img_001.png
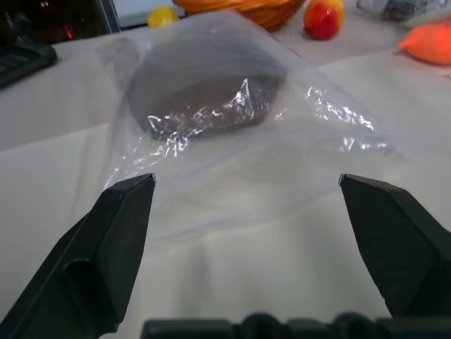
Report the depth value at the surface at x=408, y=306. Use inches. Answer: 2.6
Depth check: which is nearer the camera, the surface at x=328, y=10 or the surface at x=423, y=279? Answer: surface at x=423, y=279
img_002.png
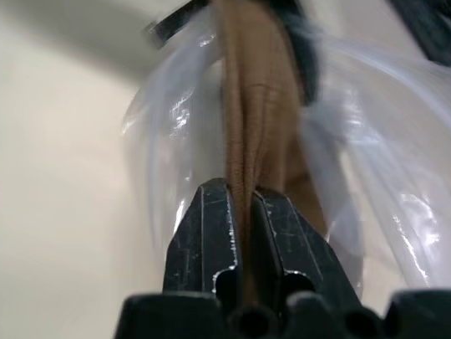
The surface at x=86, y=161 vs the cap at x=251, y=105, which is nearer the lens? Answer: cap at x=251, y=105
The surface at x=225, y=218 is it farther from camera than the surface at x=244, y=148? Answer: no
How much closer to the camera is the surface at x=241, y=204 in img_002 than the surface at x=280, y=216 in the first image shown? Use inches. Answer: 4.9
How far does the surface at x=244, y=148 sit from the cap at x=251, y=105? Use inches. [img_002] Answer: 0.6
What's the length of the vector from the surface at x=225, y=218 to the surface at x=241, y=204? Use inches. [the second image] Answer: 0.5
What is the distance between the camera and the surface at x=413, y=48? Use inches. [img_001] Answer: 15.1
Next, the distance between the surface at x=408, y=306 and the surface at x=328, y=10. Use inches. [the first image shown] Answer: 19.2
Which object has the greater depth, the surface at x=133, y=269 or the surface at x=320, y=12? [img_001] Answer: surface at x=320, y=12
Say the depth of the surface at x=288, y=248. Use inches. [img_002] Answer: 2.7
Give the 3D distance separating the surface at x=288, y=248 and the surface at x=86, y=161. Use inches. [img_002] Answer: 5.5
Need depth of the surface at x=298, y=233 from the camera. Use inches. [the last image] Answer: 2.9
